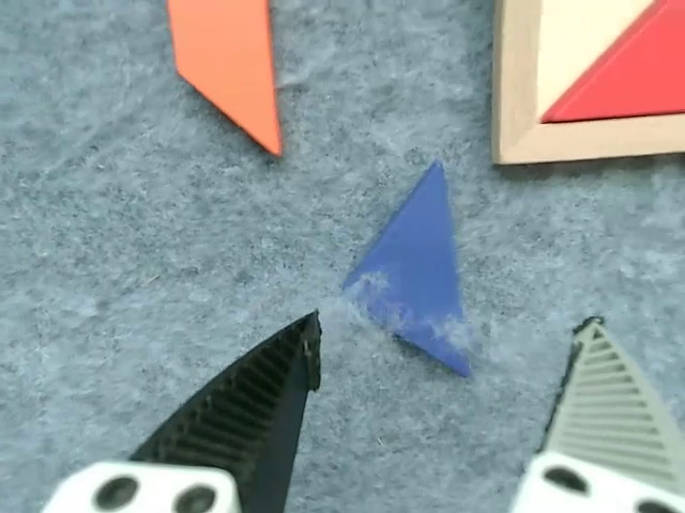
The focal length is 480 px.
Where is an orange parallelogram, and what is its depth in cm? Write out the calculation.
Pixel: (222, 36)
Endpoints: (188, 80), (273, 72)
Apparent size = sqrt((273 - 188)^2 + (80 - 72)^2) = 85 px
Physical size: about 2.3 cm
Depth = focal length * physical size / apparent size = 480 * 2.3 / 85 = 13.0 cm
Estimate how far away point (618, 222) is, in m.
0.142
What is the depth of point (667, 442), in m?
0.081
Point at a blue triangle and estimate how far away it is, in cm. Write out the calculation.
Pixel: (412, 253)
Endpoints: (345, 281), (456, 268)
Apparent size = sqrt((456 - 345)^2 + (281 - 268)^2) = 112 px
Physical size: about 3.2 cm
Depth = focal length * physical size / apparent size = 480 * 3.2 / 112 = 13.7 cm
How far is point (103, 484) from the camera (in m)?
0.072
